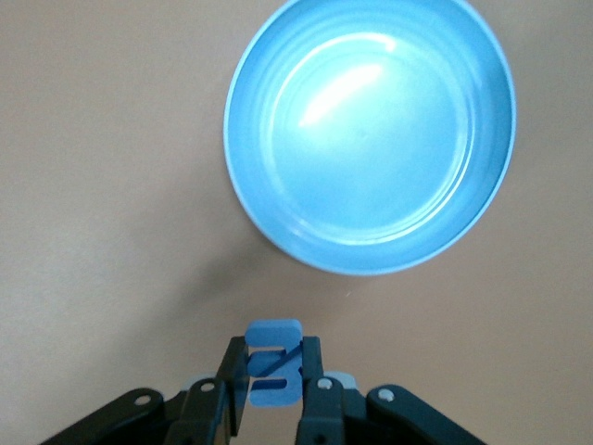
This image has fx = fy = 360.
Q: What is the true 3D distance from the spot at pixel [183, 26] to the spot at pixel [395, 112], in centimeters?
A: About 15.9 cm.
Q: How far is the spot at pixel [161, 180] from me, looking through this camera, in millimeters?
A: About 268 mm.
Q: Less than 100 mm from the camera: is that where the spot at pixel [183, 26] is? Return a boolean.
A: False
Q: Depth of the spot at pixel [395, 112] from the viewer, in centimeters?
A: About 25.7 cm.
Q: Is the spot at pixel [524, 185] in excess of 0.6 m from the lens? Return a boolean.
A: False
